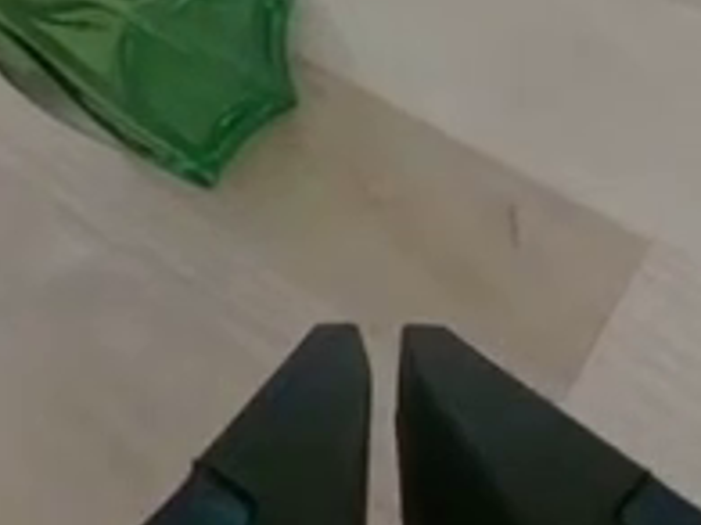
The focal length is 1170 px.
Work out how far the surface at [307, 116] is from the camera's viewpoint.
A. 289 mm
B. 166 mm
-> A.
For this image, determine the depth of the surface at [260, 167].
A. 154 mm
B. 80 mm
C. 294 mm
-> C.
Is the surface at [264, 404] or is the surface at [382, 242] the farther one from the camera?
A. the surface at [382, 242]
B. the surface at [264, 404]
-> A.
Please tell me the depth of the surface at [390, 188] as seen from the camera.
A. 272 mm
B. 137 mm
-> A.
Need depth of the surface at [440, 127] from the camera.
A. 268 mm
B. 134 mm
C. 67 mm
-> A.
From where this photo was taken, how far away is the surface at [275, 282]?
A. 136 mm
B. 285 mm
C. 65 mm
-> B.
